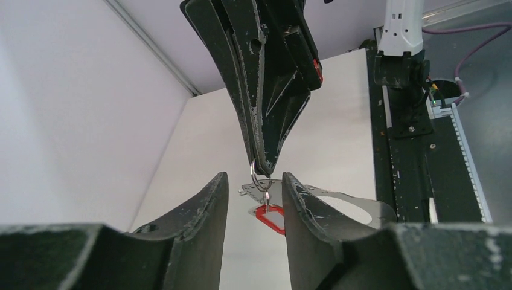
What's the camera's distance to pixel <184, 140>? about 0.929 m
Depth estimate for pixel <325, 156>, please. about 0.611 m
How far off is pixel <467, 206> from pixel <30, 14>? about 1.031 m
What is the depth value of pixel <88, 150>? about 0.728 m
